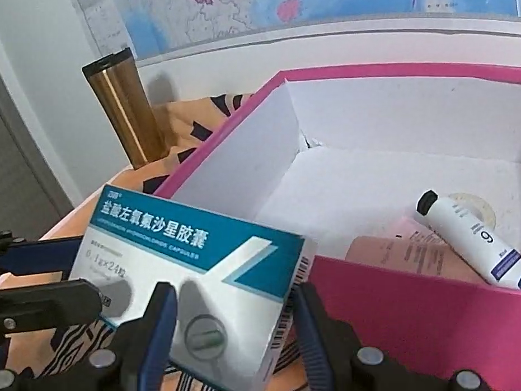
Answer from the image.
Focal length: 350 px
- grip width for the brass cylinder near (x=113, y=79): 7 cm.
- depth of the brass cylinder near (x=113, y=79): 47 cm.
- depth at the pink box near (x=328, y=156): 39 cm.
